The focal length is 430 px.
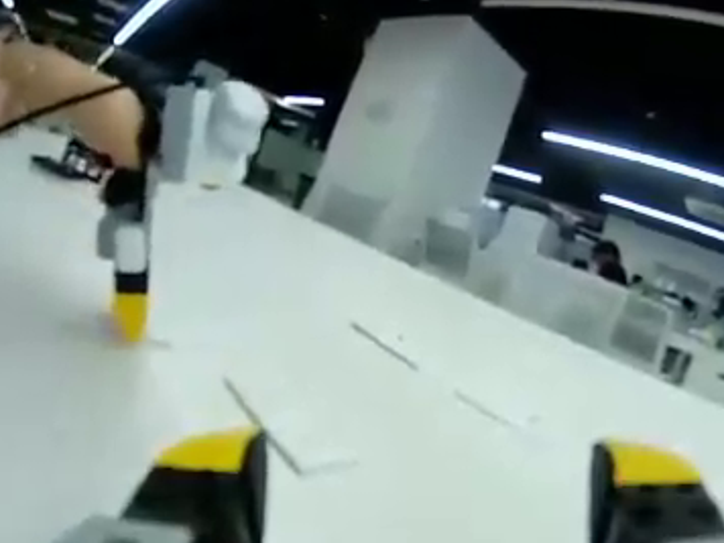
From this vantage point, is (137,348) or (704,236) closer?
(137,348)

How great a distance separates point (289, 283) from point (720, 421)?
27.62 inches

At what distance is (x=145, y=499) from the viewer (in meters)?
0.071

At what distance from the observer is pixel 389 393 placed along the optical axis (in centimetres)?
35.7

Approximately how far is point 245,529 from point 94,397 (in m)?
0.191

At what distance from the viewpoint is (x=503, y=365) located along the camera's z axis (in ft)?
1.682

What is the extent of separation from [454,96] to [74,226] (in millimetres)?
3050

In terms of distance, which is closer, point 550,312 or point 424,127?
point 550,312

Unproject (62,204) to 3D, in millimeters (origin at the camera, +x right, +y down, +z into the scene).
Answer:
(-446, -85, 508)

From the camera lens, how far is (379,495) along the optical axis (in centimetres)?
22.4

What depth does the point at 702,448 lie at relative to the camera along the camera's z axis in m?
0.365

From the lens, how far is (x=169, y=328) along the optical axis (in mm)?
332

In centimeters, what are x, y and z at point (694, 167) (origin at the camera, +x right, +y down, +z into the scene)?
(319.9, -96.4, 312.3)

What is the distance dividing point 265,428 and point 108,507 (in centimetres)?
12.2

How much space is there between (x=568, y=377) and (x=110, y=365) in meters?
0.544

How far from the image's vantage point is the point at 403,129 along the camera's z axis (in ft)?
9.957

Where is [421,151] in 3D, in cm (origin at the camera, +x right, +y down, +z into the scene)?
(42.6, -86.8, 298.3)

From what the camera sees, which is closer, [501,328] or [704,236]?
[501,328]

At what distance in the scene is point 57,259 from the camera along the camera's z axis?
0.350 m

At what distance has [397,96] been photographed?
121.56 inches

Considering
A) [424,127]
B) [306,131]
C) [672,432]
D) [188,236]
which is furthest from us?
[306,131]

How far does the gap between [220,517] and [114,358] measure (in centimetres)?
23.6

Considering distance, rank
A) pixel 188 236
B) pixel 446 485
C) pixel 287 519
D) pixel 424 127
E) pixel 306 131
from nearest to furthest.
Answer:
1. pixel 287 519
2. pixel 446 485
3. pixel 188 236
4. pixel 424 127
5. pixel 306 131
